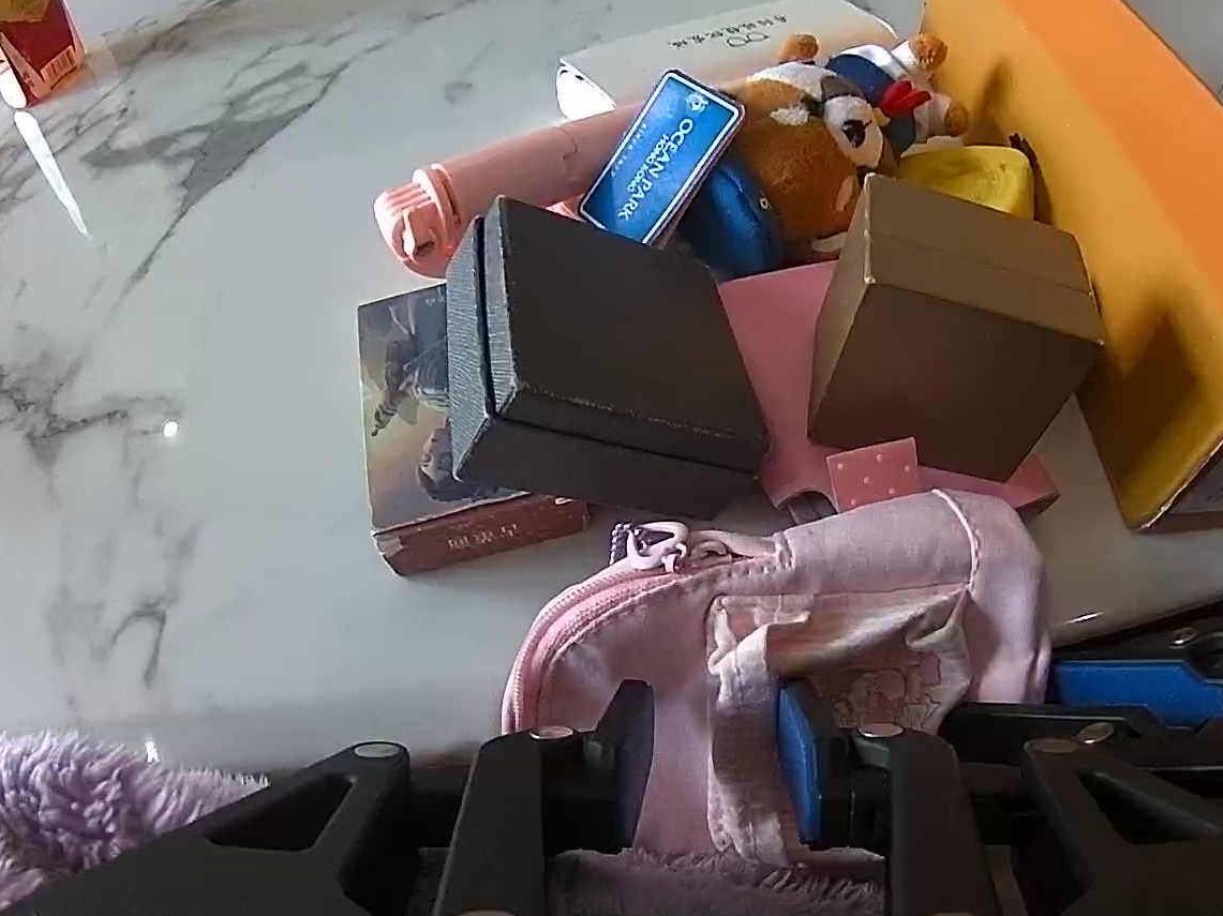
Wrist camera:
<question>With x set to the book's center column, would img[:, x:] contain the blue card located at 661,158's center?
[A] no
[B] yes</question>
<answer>[B] yes</answer>
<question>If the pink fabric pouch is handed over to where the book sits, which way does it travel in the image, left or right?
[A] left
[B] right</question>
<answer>[A] left</answer>
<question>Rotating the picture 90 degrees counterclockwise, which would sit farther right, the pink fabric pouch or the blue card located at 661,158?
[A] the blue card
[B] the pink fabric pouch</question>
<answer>[B] the pink fabric pouch</answer>
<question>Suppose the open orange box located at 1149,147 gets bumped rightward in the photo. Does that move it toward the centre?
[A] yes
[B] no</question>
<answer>[B] no</answer>
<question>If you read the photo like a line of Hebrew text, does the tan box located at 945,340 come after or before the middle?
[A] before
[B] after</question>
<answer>[A] before</answer>
